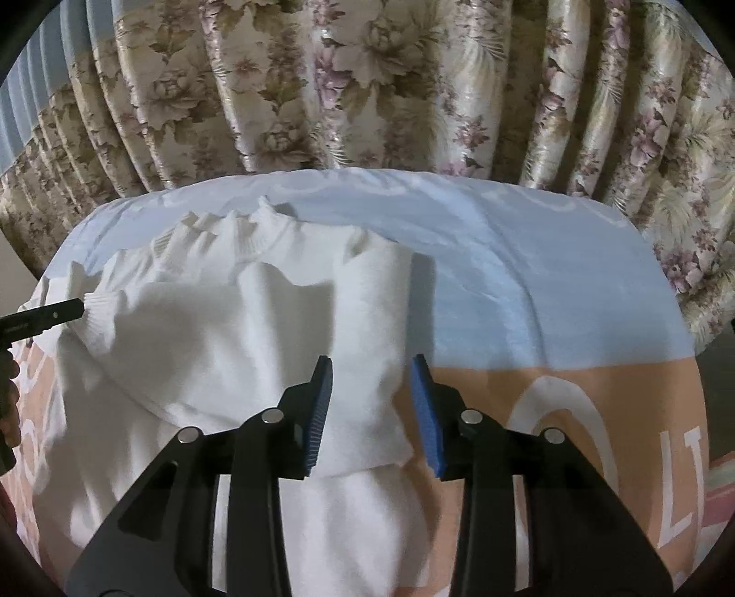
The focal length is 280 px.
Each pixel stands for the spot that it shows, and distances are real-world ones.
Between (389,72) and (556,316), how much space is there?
1.436 feet

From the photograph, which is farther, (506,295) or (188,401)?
(506,295)

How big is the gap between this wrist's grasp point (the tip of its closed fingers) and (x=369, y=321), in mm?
48

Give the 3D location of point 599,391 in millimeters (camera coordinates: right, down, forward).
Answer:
(169, 71, 146)

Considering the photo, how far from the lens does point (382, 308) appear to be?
6.95 inches

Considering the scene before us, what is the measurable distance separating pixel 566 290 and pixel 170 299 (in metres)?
0.33

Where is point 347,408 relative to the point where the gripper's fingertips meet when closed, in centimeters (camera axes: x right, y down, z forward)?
(-1.2, 2.5, 1.5)

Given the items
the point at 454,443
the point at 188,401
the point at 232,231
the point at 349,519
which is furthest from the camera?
the point at 232,231

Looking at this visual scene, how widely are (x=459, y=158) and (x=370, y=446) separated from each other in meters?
0.43

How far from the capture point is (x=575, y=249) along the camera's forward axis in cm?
22.9

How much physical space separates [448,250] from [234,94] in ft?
1.59

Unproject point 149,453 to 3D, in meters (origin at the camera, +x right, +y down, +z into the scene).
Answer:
(-0.150, 0.110, 0.127)

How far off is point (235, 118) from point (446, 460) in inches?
23.56

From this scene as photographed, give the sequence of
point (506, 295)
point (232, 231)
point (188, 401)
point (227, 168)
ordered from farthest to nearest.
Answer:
point (227, 168) > point (232, 231) > point (506, 295) > point (188, 401)

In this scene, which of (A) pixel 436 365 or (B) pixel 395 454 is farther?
(A) pixel 436 365

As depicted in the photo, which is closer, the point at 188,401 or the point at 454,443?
the point at 454,443

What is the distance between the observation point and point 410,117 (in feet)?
1.45

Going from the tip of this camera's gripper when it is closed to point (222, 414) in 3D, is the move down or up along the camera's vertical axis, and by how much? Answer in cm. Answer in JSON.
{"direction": "down", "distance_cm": 3.8}

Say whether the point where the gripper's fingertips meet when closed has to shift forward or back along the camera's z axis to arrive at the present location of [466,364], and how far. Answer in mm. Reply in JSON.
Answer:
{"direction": "forward", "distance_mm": 45}

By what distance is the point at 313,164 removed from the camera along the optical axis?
58.3cm

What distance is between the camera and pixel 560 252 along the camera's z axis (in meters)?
0.23

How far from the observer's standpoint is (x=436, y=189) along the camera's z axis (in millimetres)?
287

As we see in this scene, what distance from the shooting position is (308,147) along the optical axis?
551 mm

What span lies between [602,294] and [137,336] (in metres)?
0.40

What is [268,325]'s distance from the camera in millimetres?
166

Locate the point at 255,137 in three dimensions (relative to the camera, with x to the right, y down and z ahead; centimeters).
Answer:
(-22.5, -31.4, 47.5)

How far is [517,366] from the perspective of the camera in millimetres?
168
